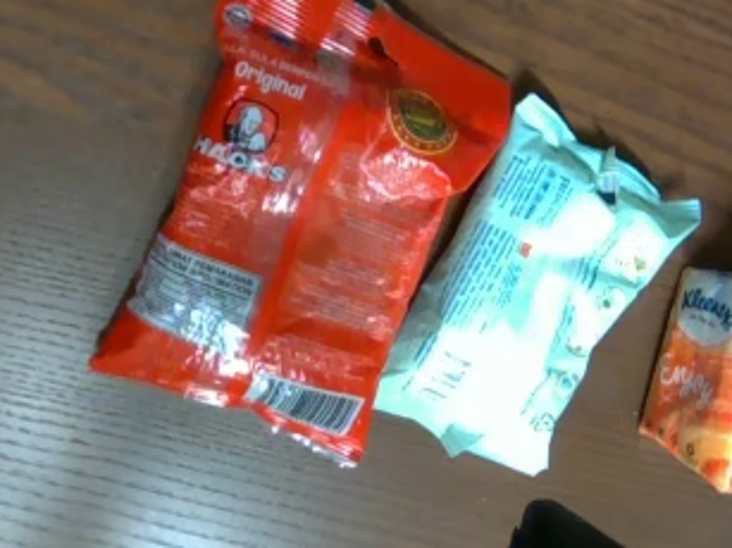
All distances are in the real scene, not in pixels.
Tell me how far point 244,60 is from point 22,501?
0.20 metres

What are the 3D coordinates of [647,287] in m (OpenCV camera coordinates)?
(0.114, 0.005, 0.343)

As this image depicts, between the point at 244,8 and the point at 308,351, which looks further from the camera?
the point at 308,351

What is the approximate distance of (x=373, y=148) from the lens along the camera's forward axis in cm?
26.6

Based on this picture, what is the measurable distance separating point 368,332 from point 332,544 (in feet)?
0.36

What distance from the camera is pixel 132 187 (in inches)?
11.10

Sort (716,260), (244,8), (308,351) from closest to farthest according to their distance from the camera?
1. (244,8)
2. (308,351)
3. (716,260)

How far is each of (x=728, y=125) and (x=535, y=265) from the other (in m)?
0.10

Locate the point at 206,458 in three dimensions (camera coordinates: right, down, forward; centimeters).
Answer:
(-6.6, 7.6, 31.4)

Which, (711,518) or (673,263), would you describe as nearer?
(673,263)

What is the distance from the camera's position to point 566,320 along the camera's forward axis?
0.31 meters

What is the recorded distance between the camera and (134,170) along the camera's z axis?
28.1cm

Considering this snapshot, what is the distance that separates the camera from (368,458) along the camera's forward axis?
33.1 cm

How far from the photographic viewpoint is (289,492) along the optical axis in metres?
0.33

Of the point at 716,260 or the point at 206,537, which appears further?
the point at 716,260

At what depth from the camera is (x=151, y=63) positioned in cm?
27.3

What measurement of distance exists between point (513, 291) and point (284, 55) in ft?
0.39

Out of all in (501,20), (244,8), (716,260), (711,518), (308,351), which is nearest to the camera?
(244,8)

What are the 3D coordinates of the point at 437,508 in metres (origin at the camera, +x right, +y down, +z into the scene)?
(0.029, 0.101, 0.345)

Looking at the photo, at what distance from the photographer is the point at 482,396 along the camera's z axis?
30.7 cm

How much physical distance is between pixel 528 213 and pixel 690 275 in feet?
0.28

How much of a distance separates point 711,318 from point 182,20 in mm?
227

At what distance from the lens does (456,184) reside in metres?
0.28
